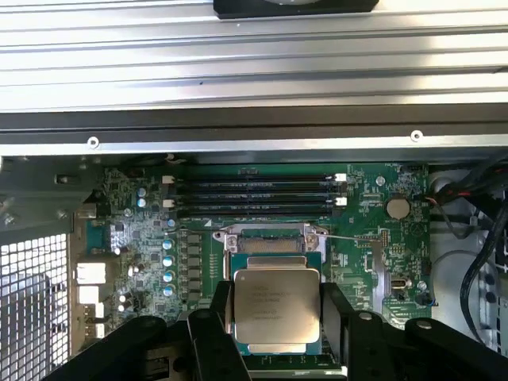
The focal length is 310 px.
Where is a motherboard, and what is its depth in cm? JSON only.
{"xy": [182, 226], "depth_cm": 28.4}
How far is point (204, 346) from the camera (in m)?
0.08
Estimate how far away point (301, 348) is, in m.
0.14
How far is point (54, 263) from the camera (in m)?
0.23
